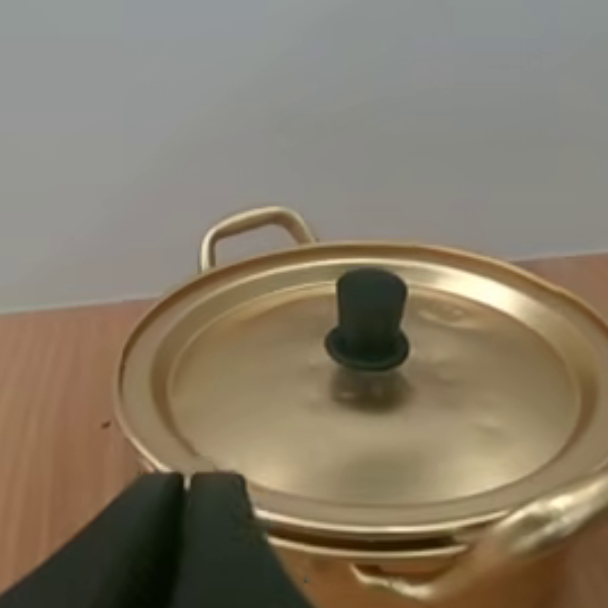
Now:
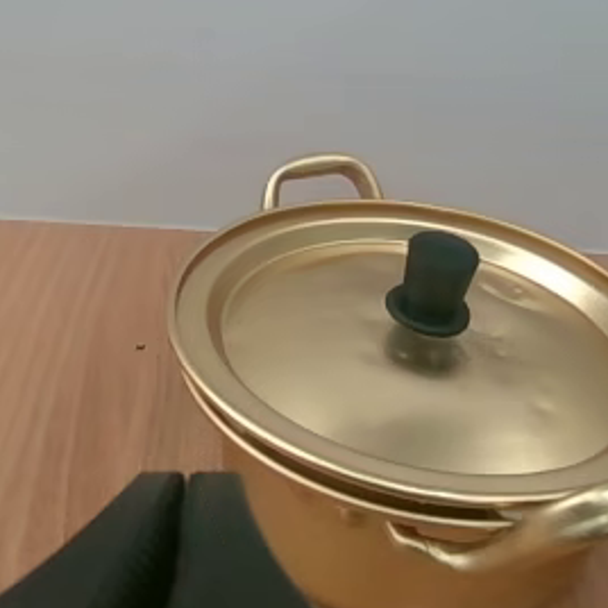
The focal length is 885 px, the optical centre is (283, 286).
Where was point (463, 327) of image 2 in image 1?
[404, 358]
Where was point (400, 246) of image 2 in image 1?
[332, 287]
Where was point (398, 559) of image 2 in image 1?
[365, 599]
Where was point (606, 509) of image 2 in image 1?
[549, 519]
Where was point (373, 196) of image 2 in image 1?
[306, 240]
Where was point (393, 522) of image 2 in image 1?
[355, 564]
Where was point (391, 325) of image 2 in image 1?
[333, 367]
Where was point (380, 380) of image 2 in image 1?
[327, 423]
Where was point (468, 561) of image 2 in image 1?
[432, 590]
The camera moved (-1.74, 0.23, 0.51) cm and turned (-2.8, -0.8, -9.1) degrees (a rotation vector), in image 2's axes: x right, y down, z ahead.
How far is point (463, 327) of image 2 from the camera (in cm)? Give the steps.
Same point in image 1: (404, 358)
Lens distortion: small
With the camera's turn undone = (404, 358) rotated by (2.8, 0.8, 9.1) degrees = (407, 334)
Shift in x = 407 - 463 = -56 px
Pixels from centre = 407 - 283 = 124 px
Depth = (focal length * move right - pixels from centre * move ahead) / shift = (885 * (-1.74) - 124 * 0.51) / (-56) = (-1539.9 - 63.24) / (-56) = -1603.14 / (-56) = 28.6 cm
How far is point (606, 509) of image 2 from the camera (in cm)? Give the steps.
Same point in image 1: (549, 519)
Lens distortion: small
With the camera's turn undone = (549, 519) rotated by (2.8, 0.8, 9.1) degrees = (522, 514)
Shift in x = 522 - 606 = -84 px
Pixels from centre = 522 - 283 = 239 px
Depth = (focal length * move right - pixels from centre * move ahead) / shift = (885 * (-1.74) - 239 * 0.51) / (-84) = (-1539.9 - 121.89) / (-84) = -1661.79 / (-84) = 19.8 cm
